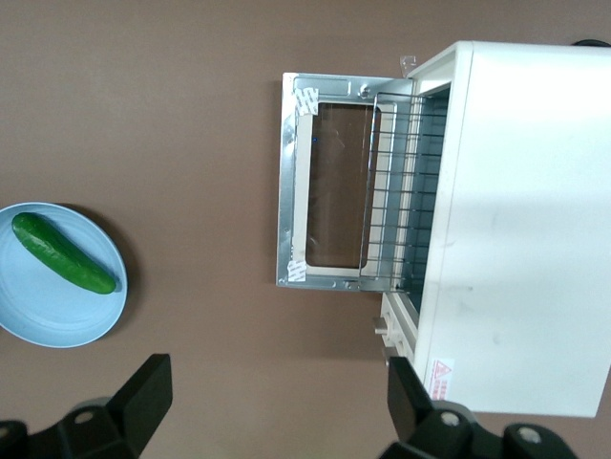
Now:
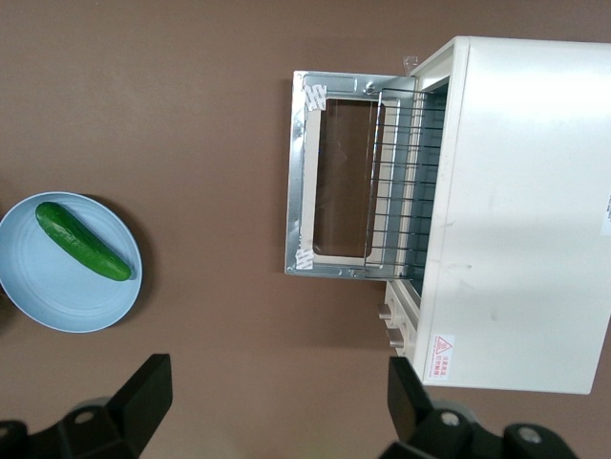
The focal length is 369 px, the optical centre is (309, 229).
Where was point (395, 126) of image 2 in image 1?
[392, 133]
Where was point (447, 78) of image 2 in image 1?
[448, 84]
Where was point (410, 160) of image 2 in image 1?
[407, 168]
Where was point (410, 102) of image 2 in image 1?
[408, 106]
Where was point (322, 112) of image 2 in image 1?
[313, 116]
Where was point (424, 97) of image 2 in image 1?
[422, 101]
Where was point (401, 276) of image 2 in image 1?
[398, 289]
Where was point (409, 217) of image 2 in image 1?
[406, 228]
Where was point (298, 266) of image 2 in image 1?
[290, 278]
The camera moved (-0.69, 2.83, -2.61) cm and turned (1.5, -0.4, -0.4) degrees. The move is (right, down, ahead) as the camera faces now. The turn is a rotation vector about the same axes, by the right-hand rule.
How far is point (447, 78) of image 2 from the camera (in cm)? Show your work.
In image 1: (448, 84)
Lens distortion: small
Corrected for the turn = (448, 84) rotated by (-1.5, 0.4, 0.4) degrees = (451, 96)
Disparity in y = 96 - 78 = 18 px
Pixels from centre = 96 - 229 = -133 px
Depth = (focal length * move down - pixels from centre * move ahead) / disparity = (369 * 2.83 - (-133) * (-2.61)) / 18 = (1044.27 - 347.13) / 18 = 697.14 / 18 = 38.7 cm
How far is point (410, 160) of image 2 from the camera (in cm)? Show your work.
In image 1: (407, 168)
Lens distortion: small
Corrected for the turn = (407, 168) rotated by (-1.5, 0.4, 0.4) degrees = (410, 178)
Disparity in y = 178 - 160 = 18 px
Pixels from centre = 178 - 229 = -51 px
Depth = (focal length * move down - pixels from centre * move ahead) / disparity = (369 * 2.83 - (-51) * (-2.61)) / 18 = (1044.27 - 133.11) / 18 = 911.16 / 18 = 50.6 cm
